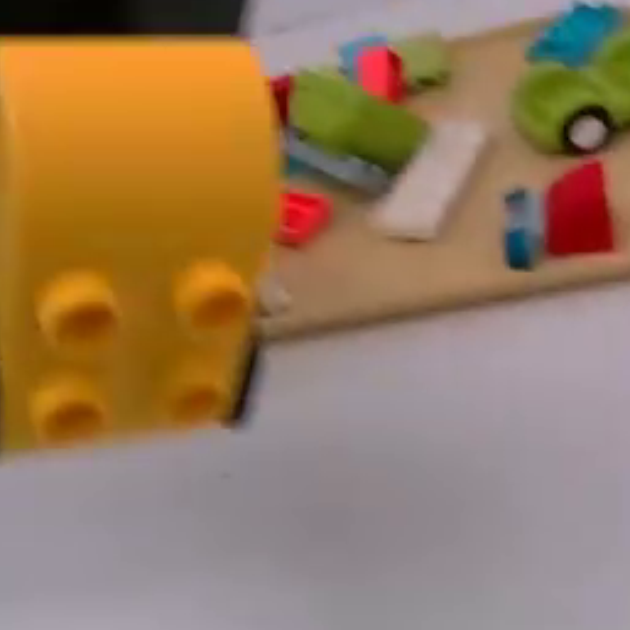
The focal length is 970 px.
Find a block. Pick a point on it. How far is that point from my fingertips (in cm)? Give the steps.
Where the fingertips would meet: pixel (201, 557), depth ~ 9.5 cm
Block: pixel (123, 219), depth ~ 10.6 cm
Forward = object depth - fingertip depth = 10.6 - 9.5 = 1.1 cm
Right of the fingertips ~ -0.8 cm
Down from the fingertips ~ -3.3 cm
Straight-line distance = sqrt(forward**2 + right**2 + down**2) = sqrt(1.1**2 + (-0.8)**2 + (-3.3)**2) = 3.6 cm
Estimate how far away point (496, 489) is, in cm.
35.9
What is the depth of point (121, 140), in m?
0.105
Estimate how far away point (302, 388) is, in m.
0.437
